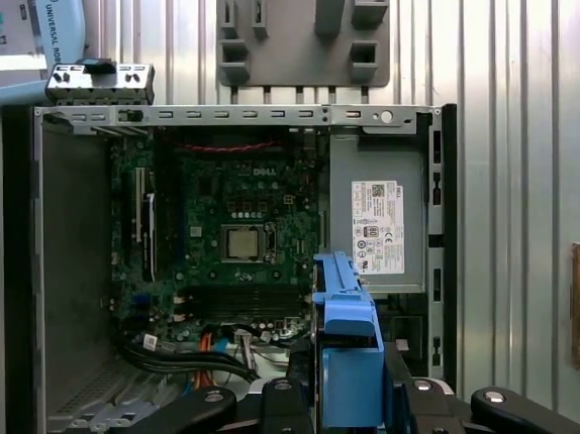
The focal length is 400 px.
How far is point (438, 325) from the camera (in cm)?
32.3
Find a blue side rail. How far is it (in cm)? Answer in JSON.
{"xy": [60, 7], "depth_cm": 44.1}
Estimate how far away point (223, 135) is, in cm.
32.7
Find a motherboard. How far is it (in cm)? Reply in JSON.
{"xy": [216, 237], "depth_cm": 46.9}
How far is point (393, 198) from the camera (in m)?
0.332
